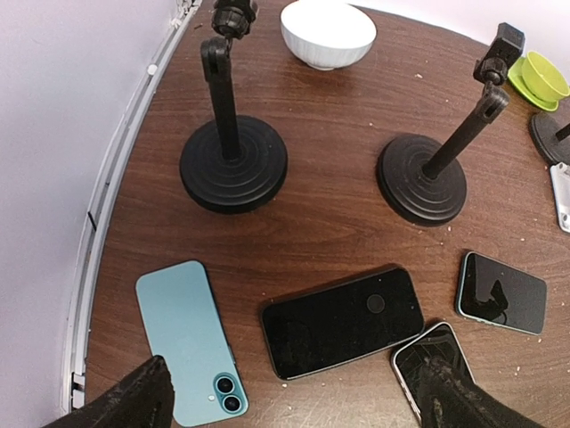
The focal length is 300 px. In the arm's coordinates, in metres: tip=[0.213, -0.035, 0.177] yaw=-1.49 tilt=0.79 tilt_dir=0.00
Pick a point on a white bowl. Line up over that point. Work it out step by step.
White bowl: pixel (329, 24)
Spot straight below the gripper: (279, 350)
Gap right in the picture ≈ 0.054 m
Gap up in the picture ≈ 0.390 m
Picture right, in the arm's axes = (cos(yaw), sin(yaw)) = (cos(-1.49), sin(-1.49)) = (0.081, -0.997)
Picture up, in the arm's axes = (-sin(yaw), cos(yaw)) = (0.997, 0.081)
Move = gap right · picture right + gap up · picture up = 0.054 · (0.081, -0.997) + 0.390 · (0.997, 0.081) = (0.393, -0.022) m
New position = tip + move = (0.213, -0.035) + (0.393, -0.022) = (0.606, -0.057) m
Length of the move = √(0.393² + (-0.022)²) = 0.394 m
Lined up before the move (within 0.02 m)? 0.394 ≥ 0.02, so no
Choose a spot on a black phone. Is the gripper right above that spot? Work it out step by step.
Black phone: pixel (497, 294)
Spot straight below the gripper: (279, 350)
Gap right in the picture ≈ 0.239 m
Gap up in the picture ≈ 0.042 m
Picture right, in the arm's axes = (cos(yaw), sin(yaw)) = (cos(-1.49), sin(-1.49)) = (0.081, -0.997)
Picture up, in the arm's axes = (-sin(yaw), cos(yaw)) = (0.997, 0.081)
Move = gap right · picture right + gap up · picture up = 0.239 · (0.081, -0.997) + 0.042 · (0.997, 0.081) = (0.061, -0.235) m
New position = tip + move = (0.213, -0.035) + (0.061, -0.235) = (0.274, -0.270) m
Length of the move = √(0.061² + (-0.235)²) = 0.243 m
Lined up (within 0.02 m)? 0.243 ≥ 0.02, so no
